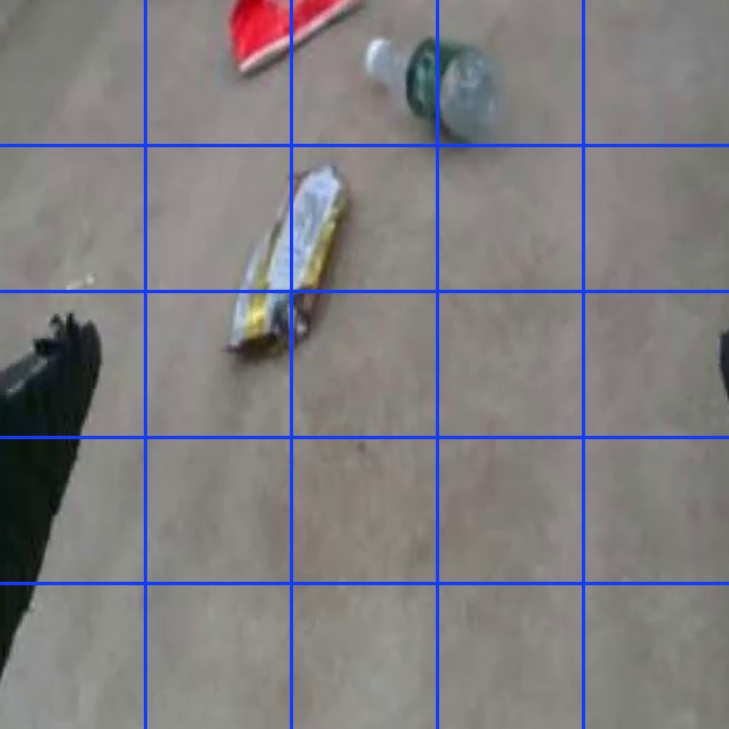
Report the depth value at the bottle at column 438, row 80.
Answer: 0.672 m
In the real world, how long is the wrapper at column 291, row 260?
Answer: 0.160 m
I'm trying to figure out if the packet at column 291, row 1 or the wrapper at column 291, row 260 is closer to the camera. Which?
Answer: the wrapper
